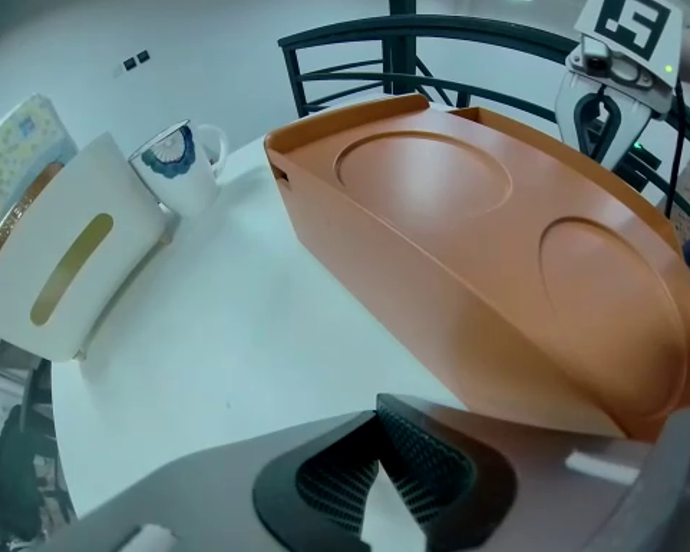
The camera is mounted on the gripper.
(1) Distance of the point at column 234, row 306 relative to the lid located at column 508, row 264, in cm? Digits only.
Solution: 16.4
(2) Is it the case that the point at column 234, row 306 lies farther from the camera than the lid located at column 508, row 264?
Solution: Yes.
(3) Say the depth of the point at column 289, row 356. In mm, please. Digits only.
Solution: 124
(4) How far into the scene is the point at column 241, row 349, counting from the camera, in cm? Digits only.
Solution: 13.1
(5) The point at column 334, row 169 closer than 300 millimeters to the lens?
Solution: Yes.
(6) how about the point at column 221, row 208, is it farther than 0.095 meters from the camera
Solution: Yes.
